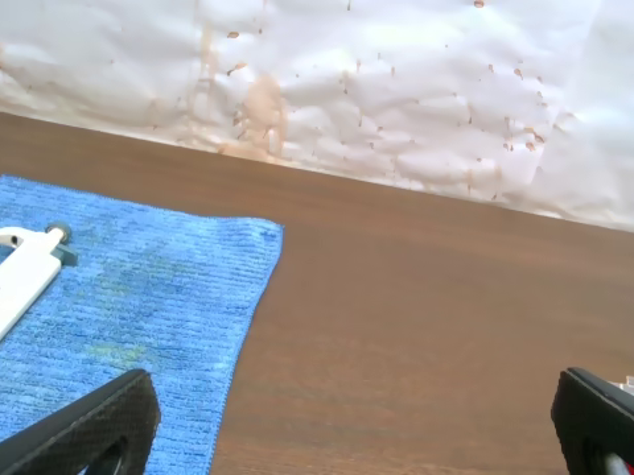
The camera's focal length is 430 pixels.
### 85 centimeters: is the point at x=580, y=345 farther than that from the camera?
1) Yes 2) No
2

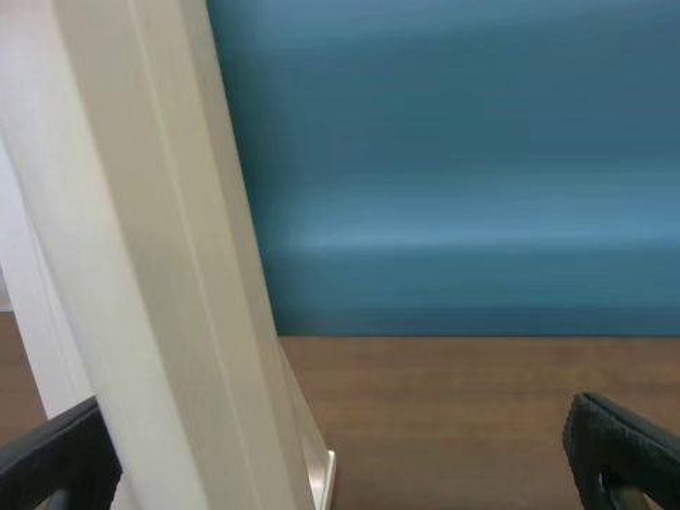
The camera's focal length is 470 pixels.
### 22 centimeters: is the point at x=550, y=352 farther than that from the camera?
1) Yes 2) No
1

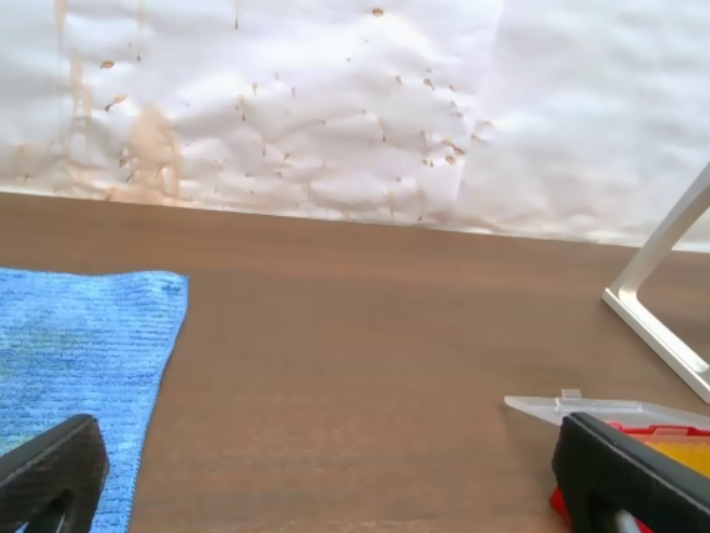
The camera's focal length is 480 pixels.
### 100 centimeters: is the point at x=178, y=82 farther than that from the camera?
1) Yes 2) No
2

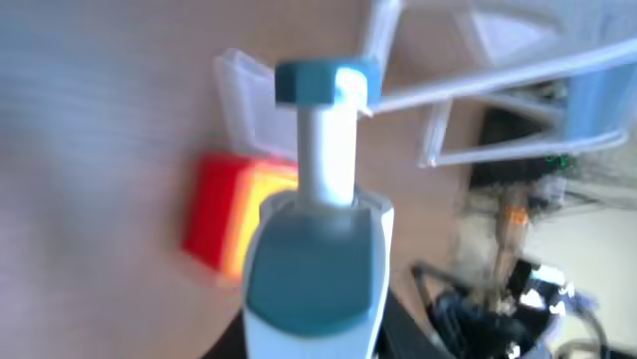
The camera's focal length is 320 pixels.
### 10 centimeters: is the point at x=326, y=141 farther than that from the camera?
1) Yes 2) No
2

